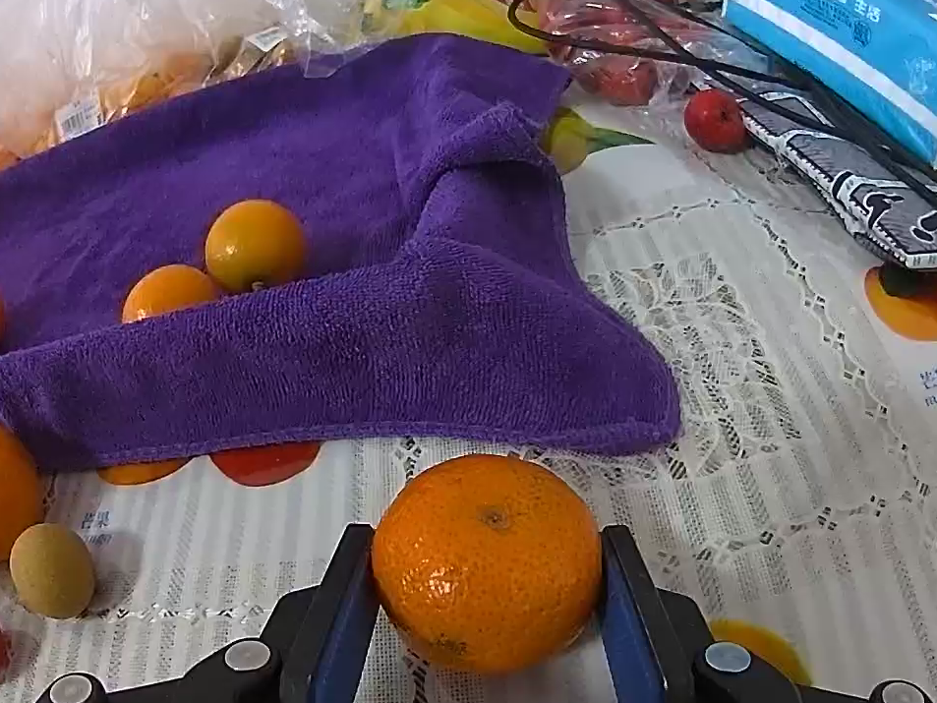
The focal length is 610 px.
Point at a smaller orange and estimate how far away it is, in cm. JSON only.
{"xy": [255, 244], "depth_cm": 17.0}
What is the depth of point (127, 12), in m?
0.270
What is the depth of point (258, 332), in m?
0.136
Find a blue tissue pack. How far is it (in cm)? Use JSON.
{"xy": [905, 58], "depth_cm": 17.2}
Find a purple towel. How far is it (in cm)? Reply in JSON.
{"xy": [439, 307], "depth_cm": 13.4}
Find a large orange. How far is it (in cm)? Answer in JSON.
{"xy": [484, 551], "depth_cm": 9.7}
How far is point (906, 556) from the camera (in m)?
0.109
